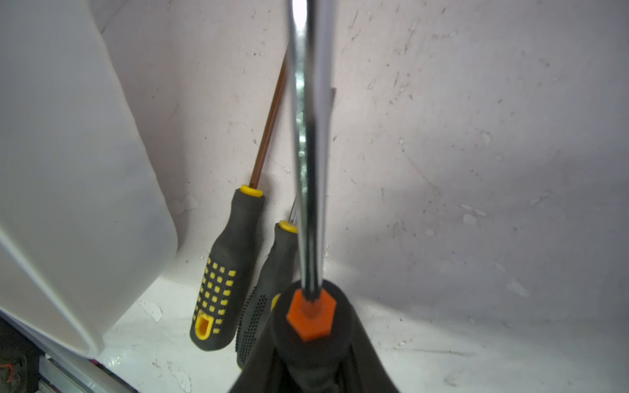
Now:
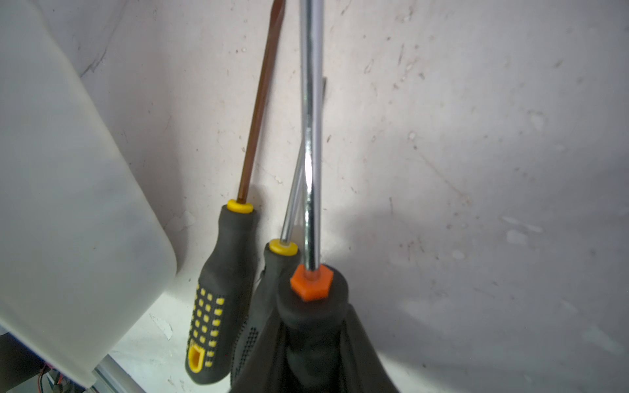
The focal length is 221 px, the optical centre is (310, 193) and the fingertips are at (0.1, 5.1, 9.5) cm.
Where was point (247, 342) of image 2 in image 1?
[257, 307]
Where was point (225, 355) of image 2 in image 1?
[231, 324]
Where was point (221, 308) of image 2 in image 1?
[233, 279]
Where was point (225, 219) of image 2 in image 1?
[239, 200]
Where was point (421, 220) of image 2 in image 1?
[404, 206]
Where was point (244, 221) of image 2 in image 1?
[256, 204]
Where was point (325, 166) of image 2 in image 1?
[330, 161]
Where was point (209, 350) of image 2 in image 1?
[218, 318]
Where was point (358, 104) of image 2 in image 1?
[361, 112]
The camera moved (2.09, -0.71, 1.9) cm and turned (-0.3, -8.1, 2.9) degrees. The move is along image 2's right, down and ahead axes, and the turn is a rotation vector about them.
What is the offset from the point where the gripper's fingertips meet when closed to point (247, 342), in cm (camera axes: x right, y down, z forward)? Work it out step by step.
Match in image 1: (257, 307)
Lens distortion: small
Corrected for the turn = (257, 307) rotated by (0.3, 8.1, -2.9) degrees = (295, 305)
Shift in x = 295 - 247 = 48 px
Pixels from centre = 295 - 310 = -15 px
Depth = (focal length * move right - pixels from centre * move ahead) / shift = (221 * 2.09 - (-15) * 1.9) / 48 = (461.89 - (-28.5)) / 48 = 490.39 / 48 = 10.2 cm
Right of the camera: about -2.9 cm
Down from the camera: about 6.4 cm
From the fingertips = (right, down, depth) - fingertips = (-2.9, 6.4, 10.2) - (0.1, 5.1, 9.5) = (-3.0, 1.3, 0.7) cm
Between the fingers? maybe
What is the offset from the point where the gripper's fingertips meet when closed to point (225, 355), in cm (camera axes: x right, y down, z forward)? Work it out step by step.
Match in image 1: (231, 324)
Lens distortion: small
Corrected for the turn = (231, 324) rotated by (0.3, 8.1, -2.9) degrees = (271, 321)
Shift in x = 271 - 225 = 46 px
Pixels from centre = 271 - 310 = -39 px
Depth = (focal length * move right - pixels from centre * move ahead) / shift = (221 * 2.09 - (-39) * 1.9) / 46 = (461.89 - (-74.1)) / 46 = 535.99 / 46 = 11.7 cm
Right of the camera: about -4.5 cm
Down from the camera: about 8.0 cm
From the fingertips = (right, down, depth) - fingertips = (-4.5, 8.0, 11.7) - (0.1, 5.1, 9.5) = (-4.6, 2.9, 2.2) cm
Between the fingers? no
